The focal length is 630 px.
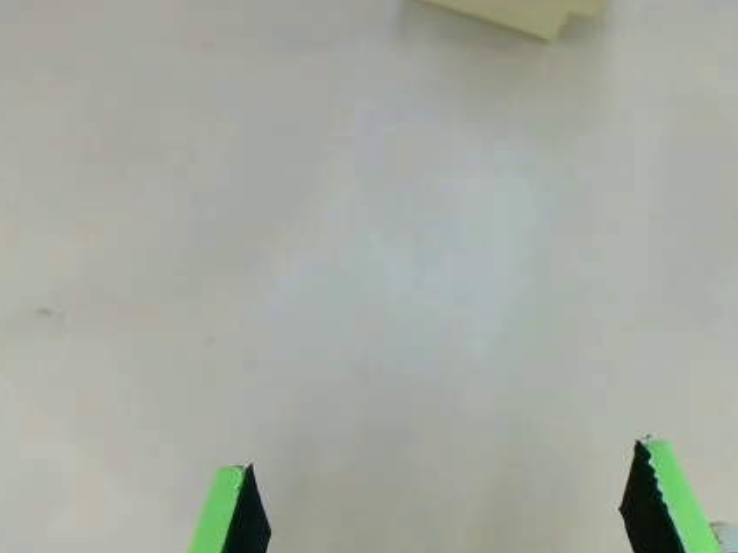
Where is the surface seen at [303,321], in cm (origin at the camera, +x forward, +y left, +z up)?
(30.3, 3.2, -2.1)

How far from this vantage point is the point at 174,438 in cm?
29.9

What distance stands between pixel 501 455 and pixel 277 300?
0.432ft

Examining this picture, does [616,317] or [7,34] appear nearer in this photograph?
[616,317]

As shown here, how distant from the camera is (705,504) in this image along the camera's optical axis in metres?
0.286

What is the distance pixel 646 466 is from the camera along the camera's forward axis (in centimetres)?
12.2

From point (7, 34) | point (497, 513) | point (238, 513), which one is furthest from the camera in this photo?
point (7, 34)

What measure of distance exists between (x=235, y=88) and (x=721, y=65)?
271 mm

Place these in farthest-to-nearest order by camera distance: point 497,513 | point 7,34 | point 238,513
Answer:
1. point 7,34
2. point 497,513
3. point 238,513

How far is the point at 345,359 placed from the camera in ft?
0.984

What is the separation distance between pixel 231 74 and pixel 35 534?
0.884 ft

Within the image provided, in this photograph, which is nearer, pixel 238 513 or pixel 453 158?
pixel 238 513

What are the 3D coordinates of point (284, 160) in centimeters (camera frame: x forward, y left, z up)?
(31.2, 4.3, 5.8)

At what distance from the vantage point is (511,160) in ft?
1.011

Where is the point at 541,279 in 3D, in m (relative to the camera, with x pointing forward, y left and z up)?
(0.301, -0.084, -0.001)

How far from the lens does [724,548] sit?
9.4 centimetres

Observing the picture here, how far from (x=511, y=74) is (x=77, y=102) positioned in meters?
0.235

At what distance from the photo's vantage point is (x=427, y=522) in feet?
0.952

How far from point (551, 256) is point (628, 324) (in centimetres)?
5.2

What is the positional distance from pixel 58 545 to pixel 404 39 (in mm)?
327

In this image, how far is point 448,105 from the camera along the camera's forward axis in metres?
0.312

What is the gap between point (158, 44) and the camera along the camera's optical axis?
0.322m
